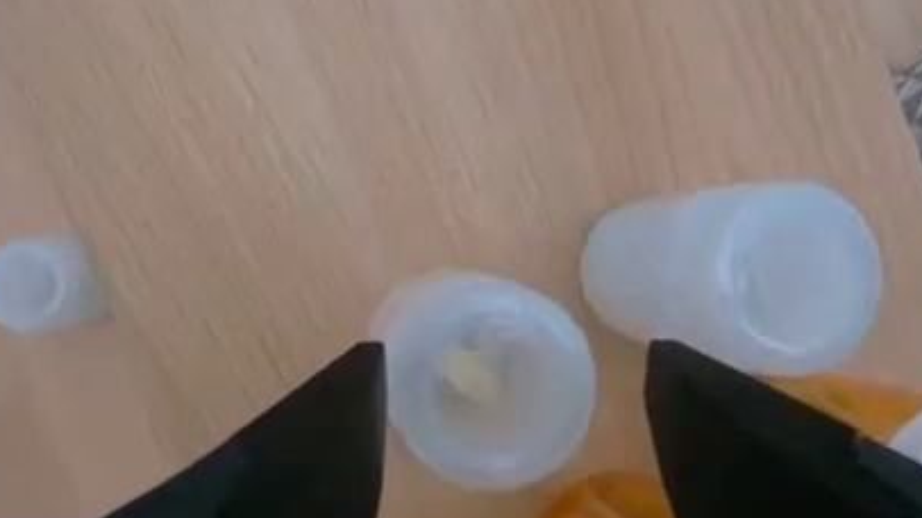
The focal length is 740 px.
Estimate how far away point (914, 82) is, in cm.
30.3
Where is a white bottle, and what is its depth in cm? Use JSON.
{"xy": [732, 269], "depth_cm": 11.5}
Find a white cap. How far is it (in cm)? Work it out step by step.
Position in the image: (42, 291)
Opposite edges: (31, 239), (48, 331)
Apparent size = sqrt((48 - 31)^2 + (331 - 239)^2) = 94 px
True size ≈ 3.0 cm
Distance = focal length * true size / apparent size = 740 * 3.0 / 94 = 23.6 cm
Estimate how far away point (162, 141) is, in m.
0.16
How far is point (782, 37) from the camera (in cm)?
17.7
